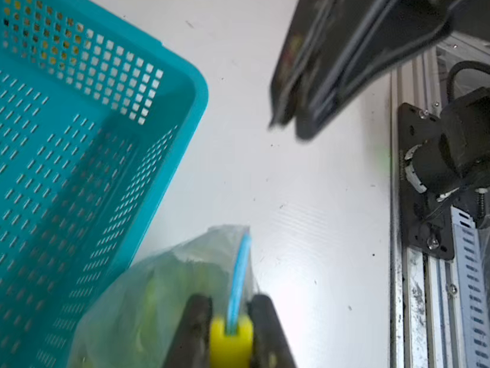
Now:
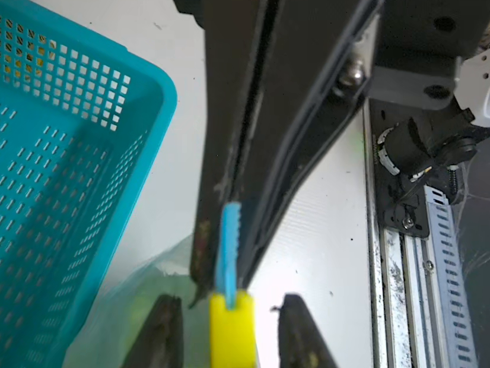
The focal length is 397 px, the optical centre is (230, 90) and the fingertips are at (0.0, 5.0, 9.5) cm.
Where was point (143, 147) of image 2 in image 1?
[173, 140]
